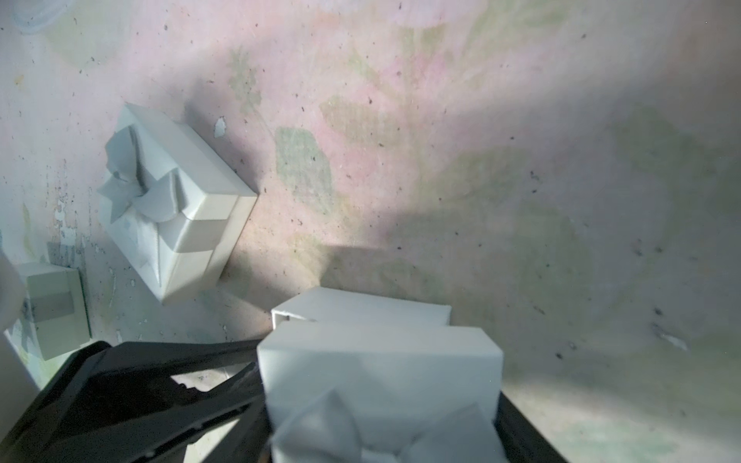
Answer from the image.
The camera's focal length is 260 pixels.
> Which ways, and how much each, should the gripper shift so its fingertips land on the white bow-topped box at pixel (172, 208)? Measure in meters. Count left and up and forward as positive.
[0.095, 0.046, 0.050]
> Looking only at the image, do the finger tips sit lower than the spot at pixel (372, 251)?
yes
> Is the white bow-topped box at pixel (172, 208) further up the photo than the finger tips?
yes
